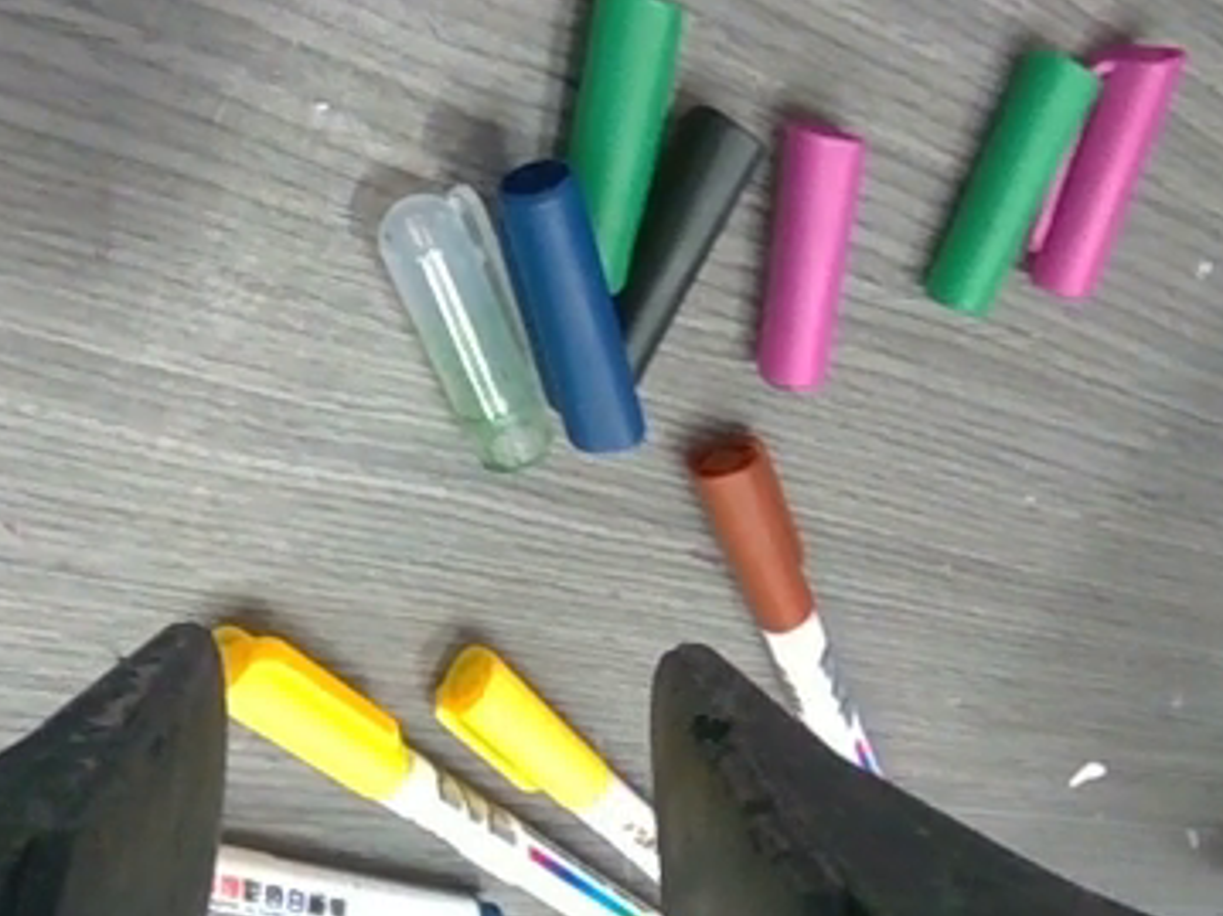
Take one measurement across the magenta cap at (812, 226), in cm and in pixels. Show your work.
Physical size ≈ 4.1 cm
Edge pixels: (792, 390), (825, 126)
Size in the image = sqrt((825 - 792)^2 + (390 - 126)^2) = 266 px
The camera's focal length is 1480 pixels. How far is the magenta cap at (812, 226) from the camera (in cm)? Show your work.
Distance = focal length * physical size / size in the image = 1480 * 4.1 / 266 = 22.8 cm
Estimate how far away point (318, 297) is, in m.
0.20
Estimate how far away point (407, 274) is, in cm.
19.5
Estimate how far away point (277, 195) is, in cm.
18.9
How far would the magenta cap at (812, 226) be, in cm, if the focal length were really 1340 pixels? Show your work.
Distance = focal length * physical size / size in the image = 1340 * 4.1 / 266 = 20.7 cm
